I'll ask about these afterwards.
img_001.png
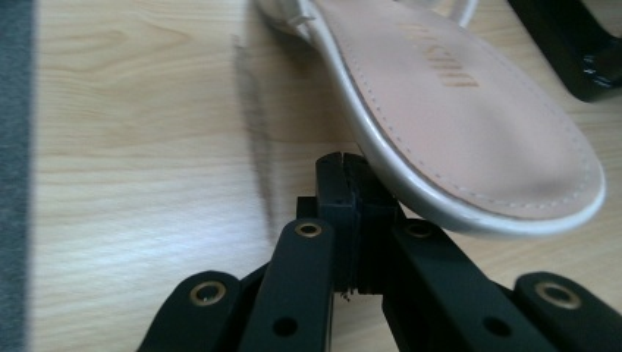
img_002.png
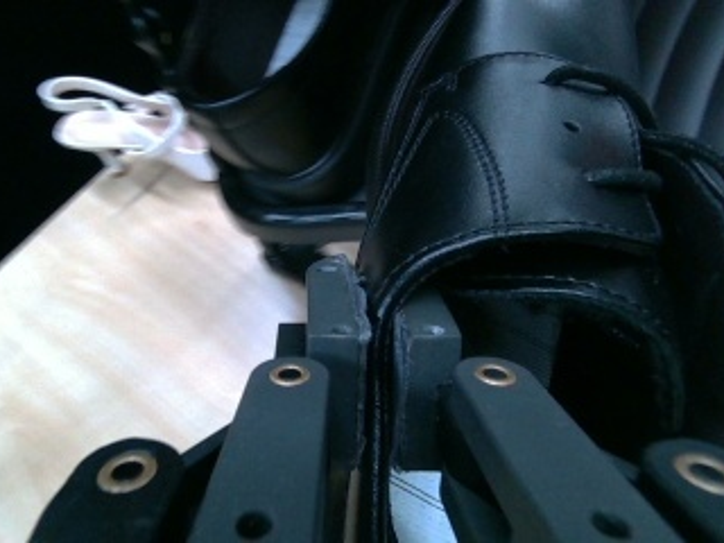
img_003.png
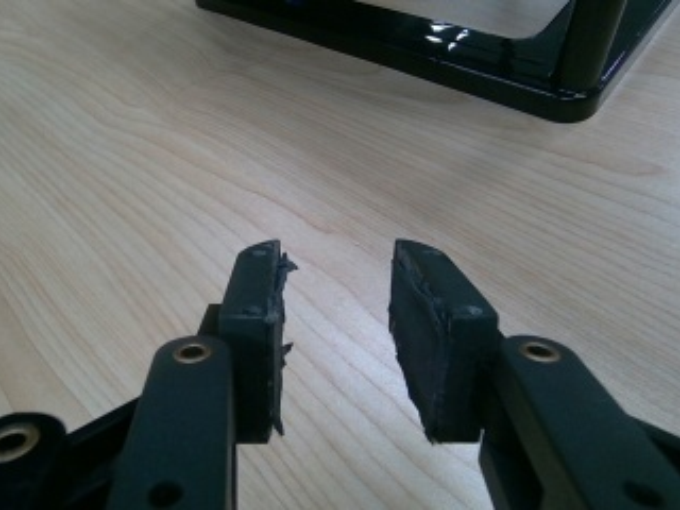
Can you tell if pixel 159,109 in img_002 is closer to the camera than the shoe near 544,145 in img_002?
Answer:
no
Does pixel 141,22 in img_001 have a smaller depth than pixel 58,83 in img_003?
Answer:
yes
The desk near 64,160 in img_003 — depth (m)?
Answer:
0.250
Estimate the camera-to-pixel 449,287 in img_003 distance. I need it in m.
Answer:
0.083
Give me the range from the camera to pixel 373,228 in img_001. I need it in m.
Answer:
0.080
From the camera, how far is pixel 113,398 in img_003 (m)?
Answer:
0.169
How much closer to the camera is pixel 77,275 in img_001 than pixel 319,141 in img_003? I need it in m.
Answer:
0.132
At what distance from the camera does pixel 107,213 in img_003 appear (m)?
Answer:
0.222
